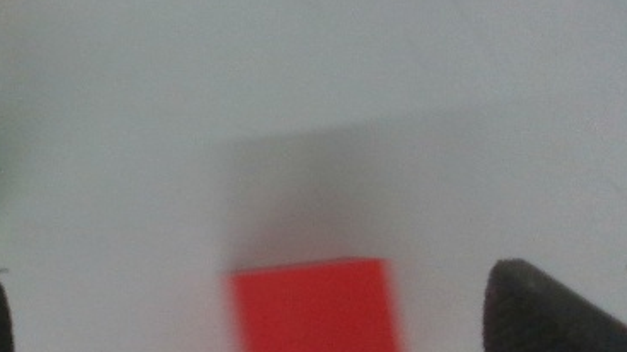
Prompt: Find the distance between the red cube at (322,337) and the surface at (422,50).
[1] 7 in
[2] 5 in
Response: [2]

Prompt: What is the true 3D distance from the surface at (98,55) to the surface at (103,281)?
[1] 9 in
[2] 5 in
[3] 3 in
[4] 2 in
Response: [3]

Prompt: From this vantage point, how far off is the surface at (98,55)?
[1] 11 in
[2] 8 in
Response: [1]

